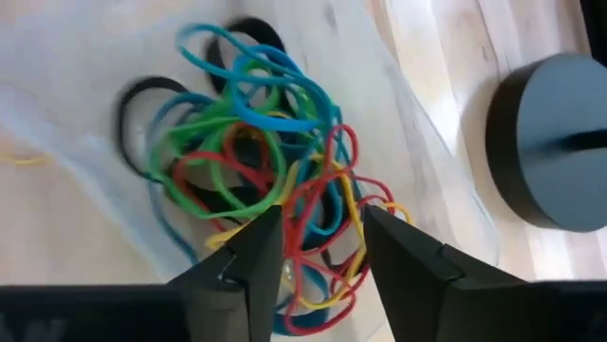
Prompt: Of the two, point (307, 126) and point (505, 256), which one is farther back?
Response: point (505, 256)

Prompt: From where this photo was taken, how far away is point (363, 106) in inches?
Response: approx. 8.9 inches

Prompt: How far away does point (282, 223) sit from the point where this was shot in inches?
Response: approx. 3.7 inches

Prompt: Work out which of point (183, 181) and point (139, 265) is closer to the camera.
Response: point (183, 181)

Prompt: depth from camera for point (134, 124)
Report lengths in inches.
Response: approx. 6.9 inches

